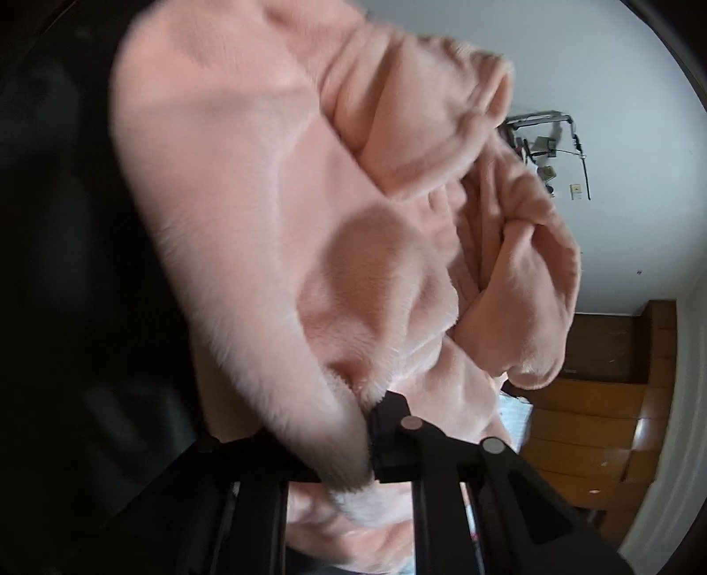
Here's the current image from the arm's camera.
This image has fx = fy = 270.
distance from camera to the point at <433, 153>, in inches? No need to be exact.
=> 6 inches.
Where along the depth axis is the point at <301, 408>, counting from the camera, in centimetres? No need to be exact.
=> The camera is 7 centimetres from the point at <301, 408>.
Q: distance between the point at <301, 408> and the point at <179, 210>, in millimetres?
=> Around 68 millimetres.
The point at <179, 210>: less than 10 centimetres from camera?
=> yep
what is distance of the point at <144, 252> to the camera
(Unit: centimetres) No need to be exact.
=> 9 centimetres, roughly.
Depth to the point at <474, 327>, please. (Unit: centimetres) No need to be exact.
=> It's about 22 centimetres away.
